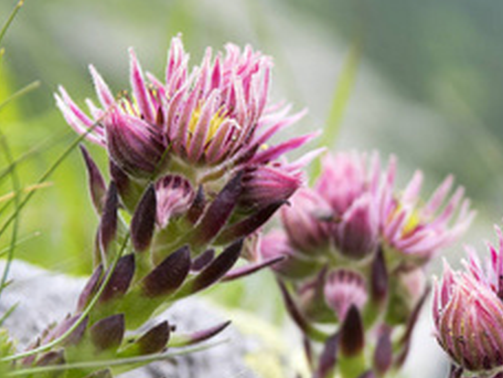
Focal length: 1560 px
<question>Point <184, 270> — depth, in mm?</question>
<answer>292</answer>
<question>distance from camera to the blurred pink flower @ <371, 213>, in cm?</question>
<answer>34</answer>
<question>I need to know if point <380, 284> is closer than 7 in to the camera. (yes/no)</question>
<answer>no</answer>
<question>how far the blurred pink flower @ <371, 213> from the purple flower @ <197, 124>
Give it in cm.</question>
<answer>7</answer>
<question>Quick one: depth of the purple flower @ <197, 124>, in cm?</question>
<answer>28</answer>
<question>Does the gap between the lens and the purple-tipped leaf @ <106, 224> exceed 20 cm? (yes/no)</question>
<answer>yes</answer>
